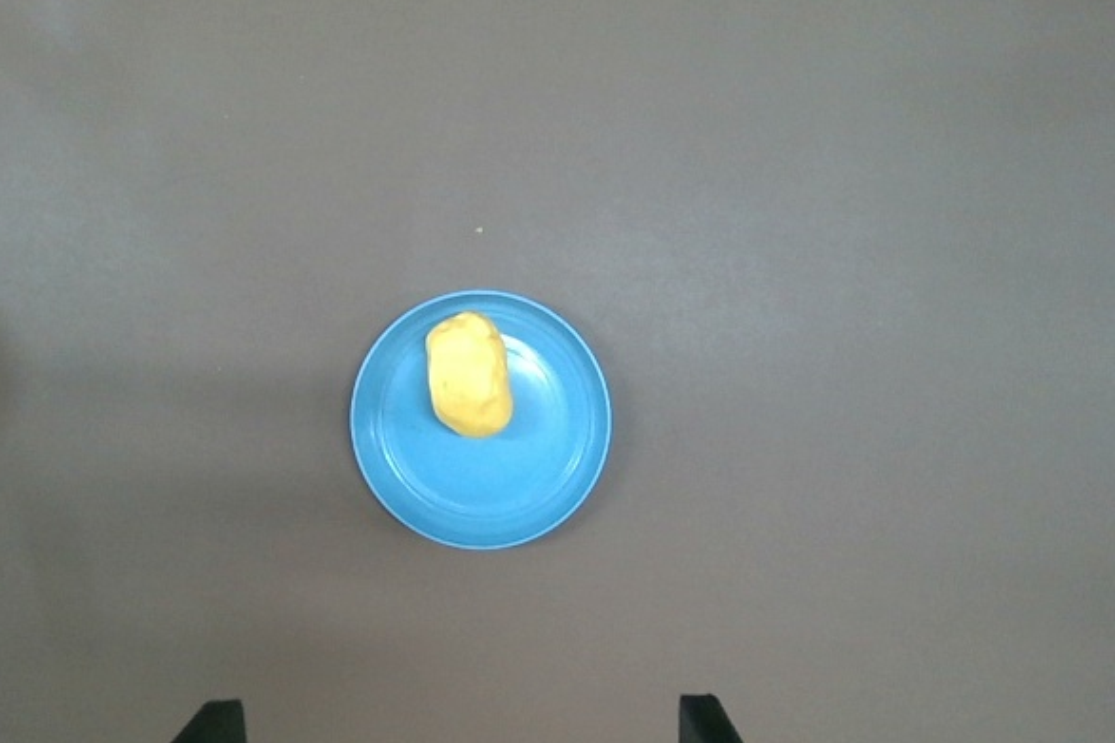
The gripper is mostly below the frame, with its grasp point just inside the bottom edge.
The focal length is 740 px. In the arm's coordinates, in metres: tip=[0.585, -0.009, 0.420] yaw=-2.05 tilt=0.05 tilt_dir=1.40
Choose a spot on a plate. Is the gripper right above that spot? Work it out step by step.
Plate: at (544, 457)
Spot straight below the gripper: (519, 449)
Offset right in the picture ≈ 0.020 m
Offset up in the picture ≈ -0.006 m
Picture right, in the arm's axes = (cos(yaw), sin(yaw)) = (cos(-2.05), sin(-2.05)) = (-0.461, -0.887)
Picture up, in the arm's axes = (-sin(yaw), cos(yaw)) = (0.887, -0.461)
Move = offset right · picture right + offset up · picture up = 0.020 · (-0.461, -0.887) + (-0.006) · (0.887, -0.461) = (-0.015, -0.015) m
New position = tip + move = (0.585, -0.009) + (-0.015, -0.015) = (0.570, -0.024) m
Length of the move = √((-0.015)² + (-0.015)²) = 0.021 m
Lined up (within 0.02 m)? 0.021 ≥ 0.02, so no
